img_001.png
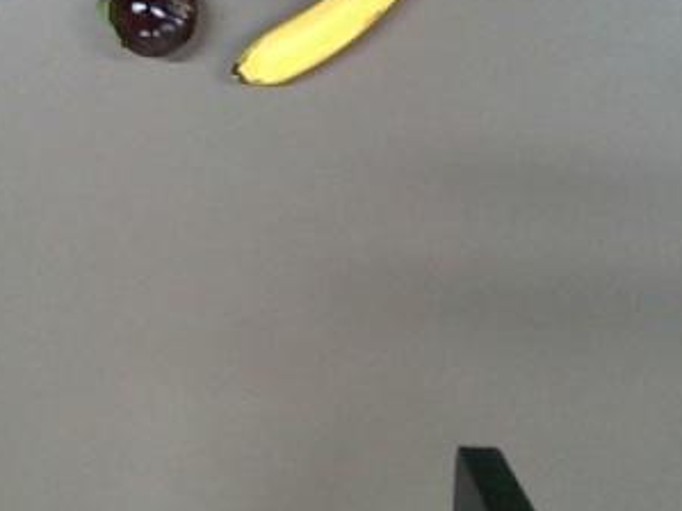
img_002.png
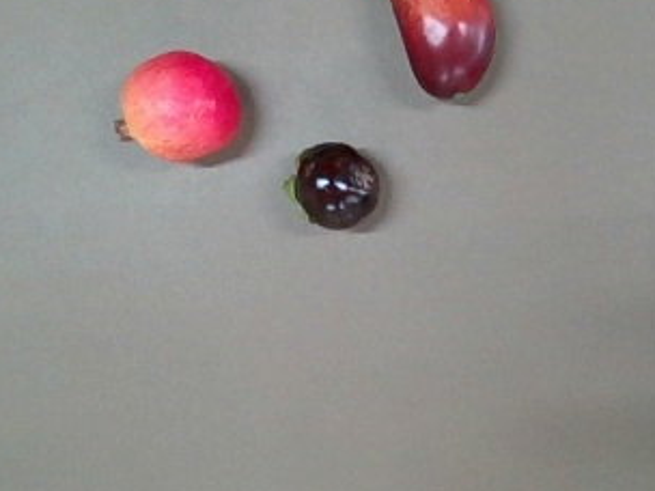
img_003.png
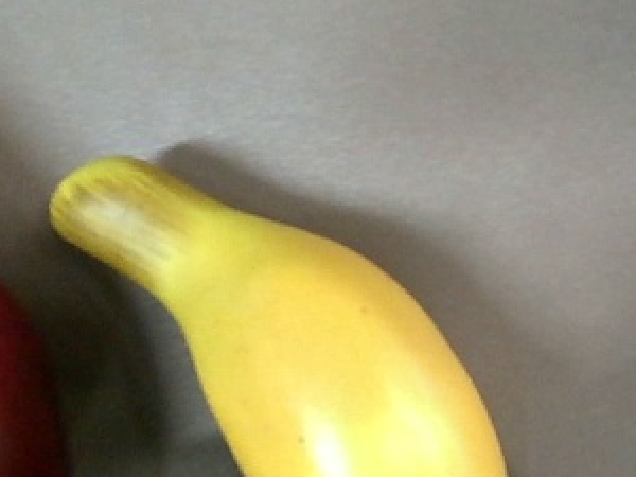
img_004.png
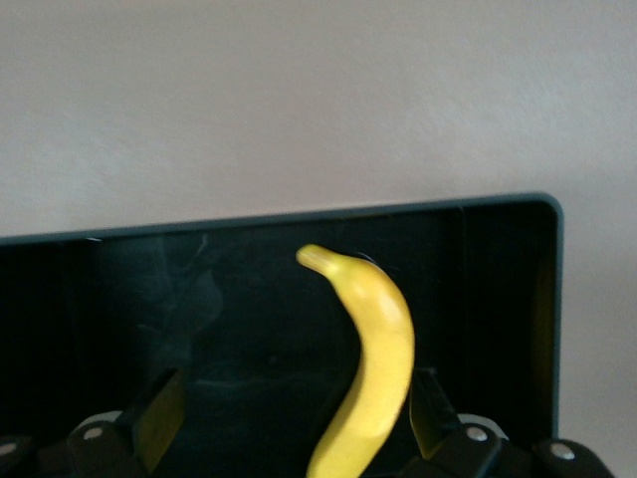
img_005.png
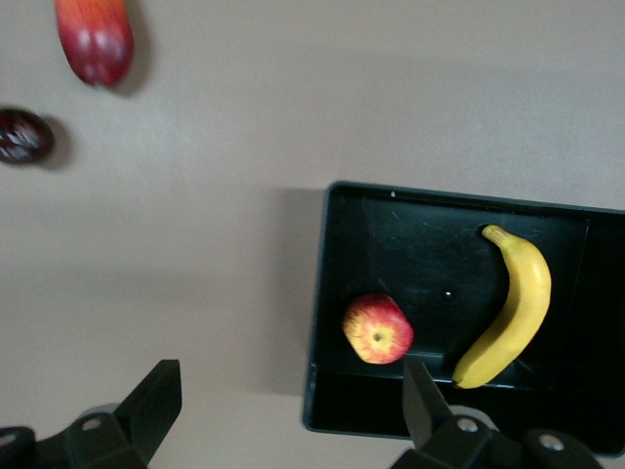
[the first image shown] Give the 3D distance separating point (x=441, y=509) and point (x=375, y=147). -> About 0.284 metres.
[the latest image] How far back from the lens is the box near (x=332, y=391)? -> Close to 0.428 metres.
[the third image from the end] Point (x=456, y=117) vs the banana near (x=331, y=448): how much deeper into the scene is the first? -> That's about 0.029 metres.
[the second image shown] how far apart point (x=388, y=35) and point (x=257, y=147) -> About 0.127 metres.
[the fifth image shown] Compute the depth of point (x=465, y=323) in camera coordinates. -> That's 0.455 metres.
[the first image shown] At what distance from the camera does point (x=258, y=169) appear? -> Roughly 0.635 metres.
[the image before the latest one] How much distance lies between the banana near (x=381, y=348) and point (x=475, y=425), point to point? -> Roughly 0.145 metres.
